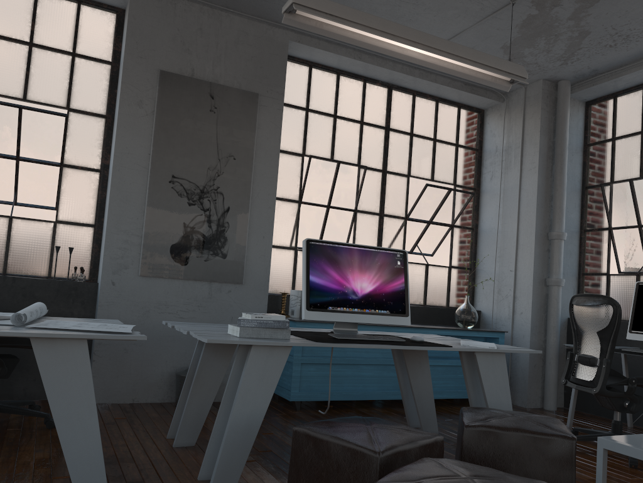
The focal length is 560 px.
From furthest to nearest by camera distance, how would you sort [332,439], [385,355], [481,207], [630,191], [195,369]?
[481,207] > [630,191] > [385,355] > [195,369] > [332,439]

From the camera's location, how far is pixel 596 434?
3856mm

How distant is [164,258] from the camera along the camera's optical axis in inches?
173

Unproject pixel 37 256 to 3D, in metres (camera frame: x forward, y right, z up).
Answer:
(4.31, -2.20, 0.00)

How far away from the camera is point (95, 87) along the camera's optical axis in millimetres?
4532

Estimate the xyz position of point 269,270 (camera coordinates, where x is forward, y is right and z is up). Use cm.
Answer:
(481, -45, -11)

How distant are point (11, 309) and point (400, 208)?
366 cm

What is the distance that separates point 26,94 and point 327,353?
3.11m

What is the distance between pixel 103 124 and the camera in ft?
14.9

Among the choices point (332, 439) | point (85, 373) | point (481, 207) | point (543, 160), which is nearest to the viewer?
point (332, 439)

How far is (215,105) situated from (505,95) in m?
3.25

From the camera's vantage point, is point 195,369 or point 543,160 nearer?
point 195,369

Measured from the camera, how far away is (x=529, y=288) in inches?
216

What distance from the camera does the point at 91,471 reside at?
230 centimetres

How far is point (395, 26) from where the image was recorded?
355cm

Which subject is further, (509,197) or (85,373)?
(509,197)

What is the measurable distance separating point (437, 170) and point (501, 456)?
412 centimetres

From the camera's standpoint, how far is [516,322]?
559cm

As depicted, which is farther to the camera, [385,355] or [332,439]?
[385,355]

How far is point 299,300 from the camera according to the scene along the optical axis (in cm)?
484

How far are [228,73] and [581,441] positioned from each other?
4021 millimetres

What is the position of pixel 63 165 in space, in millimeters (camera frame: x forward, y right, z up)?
(4394, -2040, 725)

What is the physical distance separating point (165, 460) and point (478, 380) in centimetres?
188
